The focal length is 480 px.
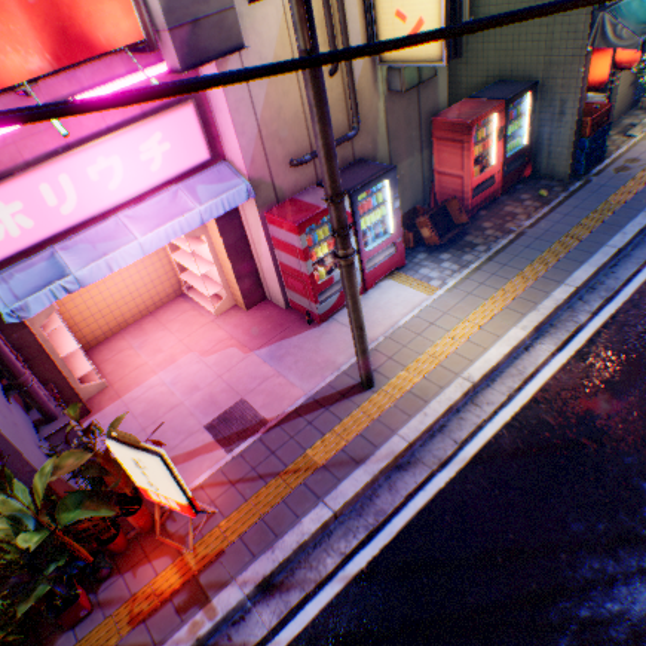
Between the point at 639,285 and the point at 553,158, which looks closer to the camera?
the point at 639,285

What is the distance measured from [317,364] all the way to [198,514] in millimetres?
2975

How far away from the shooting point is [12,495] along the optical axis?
4.37m

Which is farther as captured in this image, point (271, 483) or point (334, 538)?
point (271, 483)

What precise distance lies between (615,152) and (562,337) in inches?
256

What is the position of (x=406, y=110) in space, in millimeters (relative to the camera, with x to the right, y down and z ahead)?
(1561, -4113, 9331)

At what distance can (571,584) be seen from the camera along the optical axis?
517 centimetres

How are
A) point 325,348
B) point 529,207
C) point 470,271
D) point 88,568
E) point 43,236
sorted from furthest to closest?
point 529,207, point 470,271, point 325,348, point 43,236, point 88,568

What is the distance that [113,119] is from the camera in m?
6.32

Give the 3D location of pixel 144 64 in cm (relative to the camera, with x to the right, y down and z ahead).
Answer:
(-249, -358, 633)

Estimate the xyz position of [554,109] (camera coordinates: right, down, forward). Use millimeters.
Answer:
(4774, -4475, 10376)

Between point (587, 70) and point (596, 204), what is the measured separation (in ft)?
8.47

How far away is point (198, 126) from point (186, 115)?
255 millimetres

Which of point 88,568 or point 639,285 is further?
point 639,285

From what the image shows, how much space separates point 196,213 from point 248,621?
5397 mm

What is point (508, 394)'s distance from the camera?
7105mm

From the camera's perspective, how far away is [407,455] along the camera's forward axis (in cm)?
658

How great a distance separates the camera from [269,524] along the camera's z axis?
5904mm

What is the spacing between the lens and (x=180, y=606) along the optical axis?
5.31m

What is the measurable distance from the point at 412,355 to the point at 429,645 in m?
3.91

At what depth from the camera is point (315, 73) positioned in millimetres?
4522

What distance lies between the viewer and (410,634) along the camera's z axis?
5.00 meters

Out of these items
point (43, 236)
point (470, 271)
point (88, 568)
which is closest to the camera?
point (88, 568)
